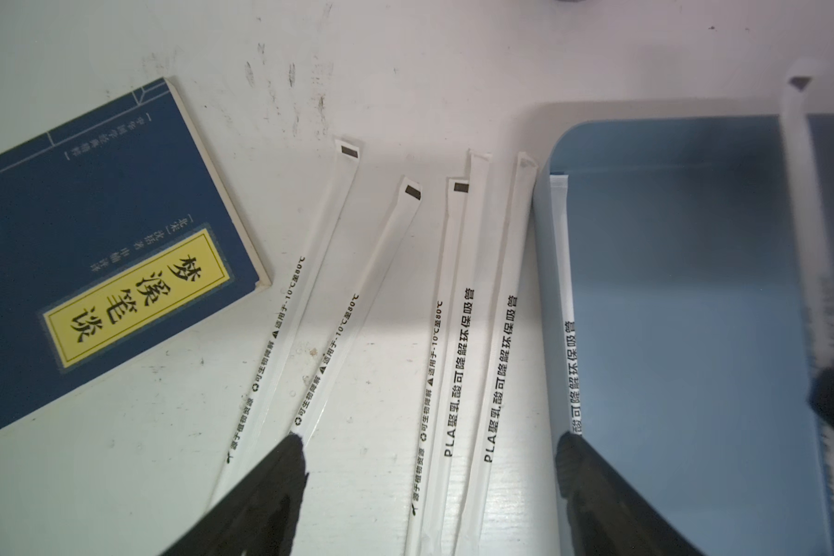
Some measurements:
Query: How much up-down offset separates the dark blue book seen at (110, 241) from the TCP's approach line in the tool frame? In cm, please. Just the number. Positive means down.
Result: -2.6
